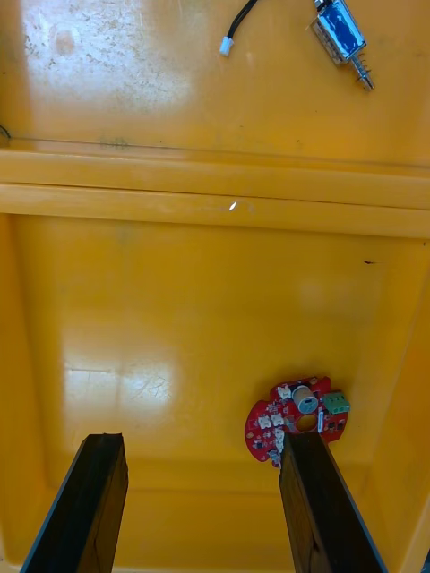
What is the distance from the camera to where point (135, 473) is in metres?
0.323

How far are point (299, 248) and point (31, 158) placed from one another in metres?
0.175

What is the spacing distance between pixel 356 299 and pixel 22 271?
24.7cm

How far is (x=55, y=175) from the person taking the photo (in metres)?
0.171

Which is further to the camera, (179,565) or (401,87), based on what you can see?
(179,565)

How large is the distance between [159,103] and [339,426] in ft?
0.950

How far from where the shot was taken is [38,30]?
20.4cm

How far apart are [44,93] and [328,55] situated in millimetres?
174

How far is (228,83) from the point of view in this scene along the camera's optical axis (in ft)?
0.701

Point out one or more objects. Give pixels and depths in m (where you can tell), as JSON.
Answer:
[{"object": "round red circuit board", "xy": [299, 418], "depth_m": 0.285}, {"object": "black cable", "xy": [239, 18]}]

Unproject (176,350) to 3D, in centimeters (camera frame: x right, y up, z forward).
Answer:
(-2.3, -5.7, 27.8)

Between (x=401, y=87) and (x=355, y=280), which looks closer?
(x=401, y=87)

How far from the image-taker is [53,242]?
0.246 metres

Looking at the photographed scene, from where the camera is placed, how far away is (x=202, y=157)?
22.4 centimetres

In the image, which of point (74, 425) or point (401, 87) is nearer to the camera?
point (401, 87)

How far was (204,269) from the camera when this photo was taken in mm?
254

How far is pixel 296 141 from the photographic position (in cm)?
22.5

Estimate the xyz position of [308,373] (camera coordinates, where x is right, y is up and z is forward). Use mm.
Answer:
(83, -78, 286)
